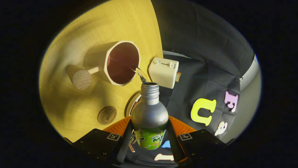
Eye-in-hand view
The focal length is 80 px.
If you stretched a string from the small white toaster at (163,72) straight to the surface at (172,38), how long would it be?
As the crow flies, the small white toaster at (163,72) to the surface at (172,38) is 25.3 inches.
If you stretched a string from the bottle at (149,116) straight to the white plate at (132,103), how long would it be?
As the crow flies, the bottle at (149,116) to the white plate at (132,103) is 9.8 inches.
If you stretched a string from the coaster at (107,115) straight to the surface at (200,99), how long would it be?
As the crow flies, the coaster at (107,115) to the surface at (200,99) is 31.4 inches.
